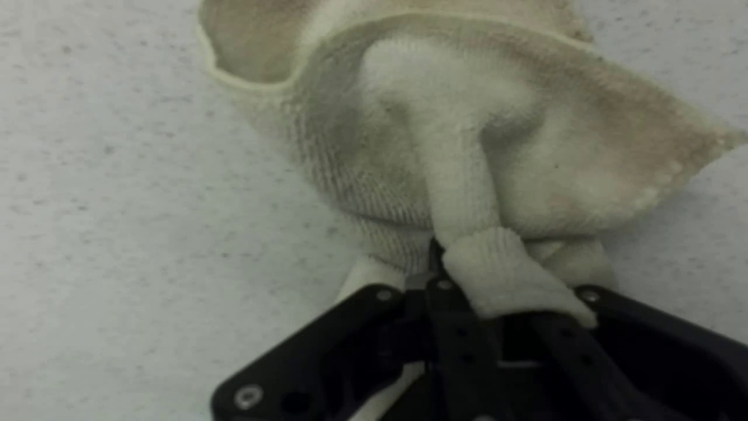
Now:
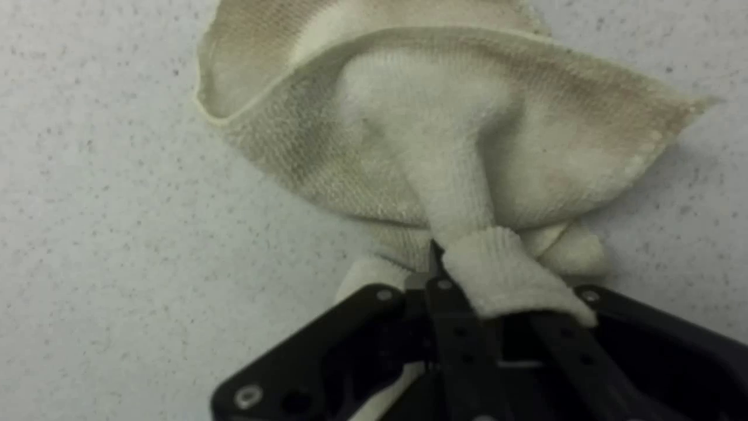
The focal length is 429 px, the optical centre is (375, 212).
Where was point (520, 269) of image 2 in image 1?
moved
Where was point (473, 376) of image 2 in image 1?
on the gripper
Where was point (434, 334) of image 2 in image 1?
on the gripper
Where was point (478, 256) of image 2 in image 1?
moved
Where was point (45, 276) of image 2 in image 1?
out of view
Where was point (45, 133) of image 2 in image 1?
out of view
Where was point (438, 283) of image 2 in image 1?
on the gripper
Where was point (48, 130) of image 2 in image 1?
out of view
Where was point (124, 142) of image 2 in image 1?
out of view
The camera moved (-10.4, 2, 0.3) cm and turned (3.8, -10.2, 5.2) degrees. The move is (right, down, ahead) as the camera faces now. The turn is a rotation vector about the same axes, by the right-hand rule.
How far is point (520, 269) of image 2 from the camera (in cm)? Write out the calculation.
Match in image 1: it moved, so can't triangulate
Estimated depth: about 13.0 cm
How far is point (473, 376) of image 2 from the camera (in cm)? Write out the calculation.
Match in image 1: it moves with the camera, so can't triangulate
Estimated depth: about 8.3 cm
